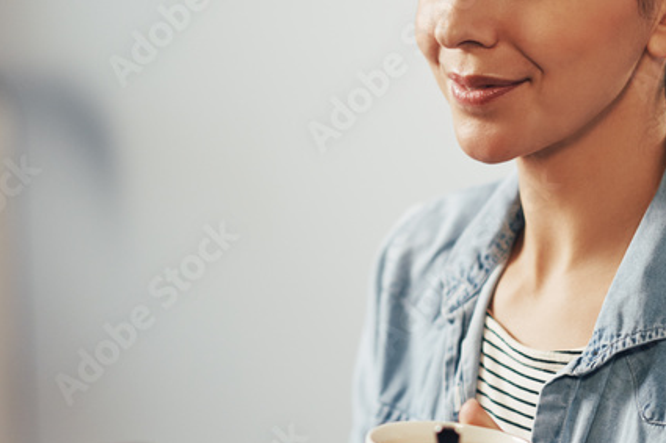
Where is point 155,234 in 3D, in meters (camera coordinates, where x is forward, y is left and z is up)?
(2.42, 0.37, -0.03)

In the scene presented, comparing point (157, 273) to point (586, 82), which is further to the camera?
point (157, 273)

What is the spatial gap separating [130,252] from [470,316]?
1431mm

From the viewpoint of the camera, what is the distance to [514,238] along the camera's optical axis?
1.15m

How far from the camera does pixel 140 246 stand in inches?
95.5

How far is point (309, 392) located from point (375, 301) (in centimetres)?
122

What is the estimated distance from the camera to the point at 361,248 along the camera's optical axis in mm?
2360

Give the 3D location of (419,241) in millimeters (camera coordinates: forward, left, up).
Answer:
(1226, -89, -22)

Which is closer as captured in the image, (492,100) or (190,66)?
(492,100)

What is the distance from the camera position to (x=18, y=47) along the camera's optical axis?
238cm

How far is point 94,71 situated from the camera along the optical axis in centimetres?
240

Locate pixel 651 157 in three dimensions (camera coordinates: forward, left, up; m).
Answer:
(1.04, -0.28, 0.05)

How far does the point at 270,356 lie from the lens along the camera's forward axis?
2.42 m

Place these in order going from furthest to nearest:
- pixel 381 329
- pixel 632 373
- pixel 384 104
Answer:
pixel 384 104 → pixel 381 329 → pixel 632 373

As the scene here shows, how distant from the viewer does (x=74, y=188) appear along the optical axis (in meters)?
2.41

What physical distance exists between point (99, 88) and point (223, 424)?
0.74 m

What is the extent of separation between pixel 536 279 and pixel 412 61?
125 cm

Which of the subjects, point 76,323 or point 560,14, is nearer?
point 560,14

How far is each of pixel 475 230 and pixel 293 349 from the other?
1.29 meters

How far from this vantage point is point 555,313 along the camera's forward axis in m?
1.03

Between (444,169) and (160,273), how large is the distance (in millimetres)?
627

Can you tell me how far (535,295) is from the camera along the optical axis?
1.08 metres

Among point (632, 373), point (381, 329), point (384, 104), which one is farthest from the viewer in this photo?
point (384, 104)
